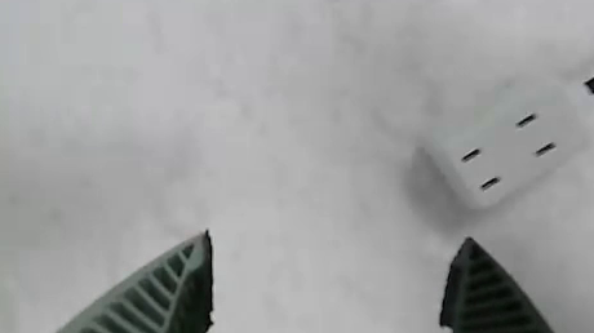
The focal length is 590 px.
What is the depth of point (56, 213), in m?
0.225
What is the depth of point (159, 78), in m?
0.214
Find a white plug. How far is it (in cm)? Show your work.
Position in the image: (523, 131)
Endpoints: (446, 176), (579, 97)
Size in pixels = √((579 - 446)² + (176 - 97)²) = 155 px
Physical size ≈ 5.1 cm
Distance from the camera = focal length · physical size / size in pixels = 590 · 5.1 / 155 = 19.4 cm
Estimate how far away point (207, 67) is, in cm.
21.2
